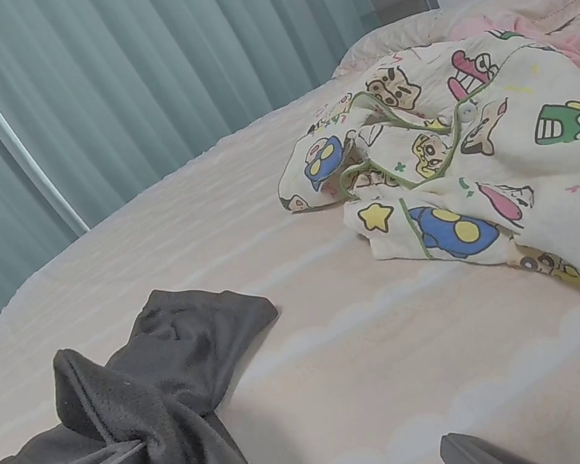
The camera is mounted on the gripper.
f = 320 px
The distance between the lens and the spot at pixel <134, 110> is 1289 millimeters.
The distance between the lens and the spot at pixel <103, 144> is 1310 millimeters.
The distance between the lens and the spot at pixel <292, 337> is 178 millimeters.
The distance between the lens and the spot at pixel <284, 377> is 156 millimeters.
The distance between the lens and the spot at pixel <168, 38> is 1206 millimeters.
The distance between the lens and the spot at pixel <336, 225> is 259 millimeters.
